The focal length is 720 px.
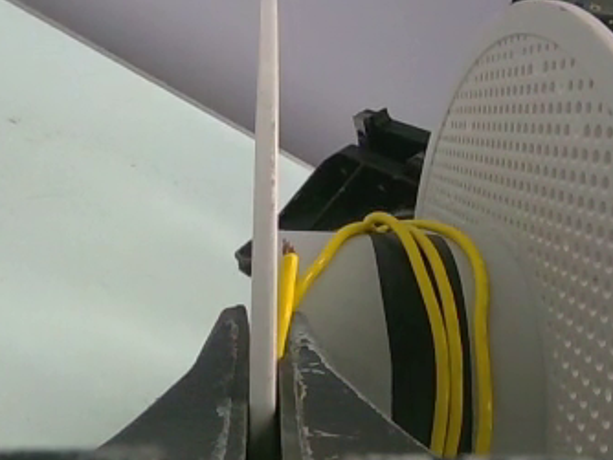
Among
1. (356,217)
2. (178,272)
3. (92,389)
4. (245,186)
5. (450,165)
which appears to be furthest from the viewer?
(245,186)

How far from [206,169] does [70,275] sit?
8.82 inches

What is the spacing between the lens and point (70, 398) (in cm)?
56.0

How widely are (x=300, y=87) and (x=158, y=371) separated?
17.00 inches

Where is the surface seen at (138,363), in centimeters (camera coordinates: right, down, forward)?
(-14.4, 11.5, 60.7)

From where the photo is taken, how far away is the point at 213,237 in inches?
29.11

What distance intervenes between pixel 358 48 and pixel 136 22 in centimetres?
28.4

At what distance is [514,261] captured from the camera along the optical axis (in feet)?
0.552

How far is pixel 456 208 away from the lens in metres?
0.213

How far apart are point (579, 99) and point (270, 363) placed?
0.281 feet

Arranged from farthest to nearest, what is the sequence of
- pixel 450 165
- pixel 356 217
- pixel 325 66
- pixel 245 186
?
pixel 325 66 > pixel 245 186 > pixel 356 217 > pixel 450 165

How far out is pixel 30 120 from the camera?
0.734 metres

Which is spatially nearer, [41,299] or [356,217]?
[356,217]

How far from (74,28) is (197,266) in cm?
42.0

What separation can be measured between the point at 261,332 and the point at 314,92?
809 millimetres

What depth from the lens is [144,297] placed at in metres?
0.654

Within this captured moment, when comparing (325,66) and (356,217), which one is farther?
(325,66)

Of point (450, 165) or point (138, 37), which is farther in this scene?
point (138, 37)

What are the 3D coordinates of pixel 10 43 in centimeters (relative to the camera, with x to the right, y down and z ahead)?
(-33.6, -21.2, 79.7)

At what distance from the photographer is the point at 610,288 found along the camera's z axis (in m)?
0.130

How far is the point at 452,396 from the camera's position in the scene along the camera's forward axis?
15.9 centimetres

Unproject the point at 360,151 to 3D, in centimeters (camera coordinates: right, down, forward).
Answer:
(2.8, -4.1, 38.0)

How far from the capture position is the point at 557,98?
0.515 feet
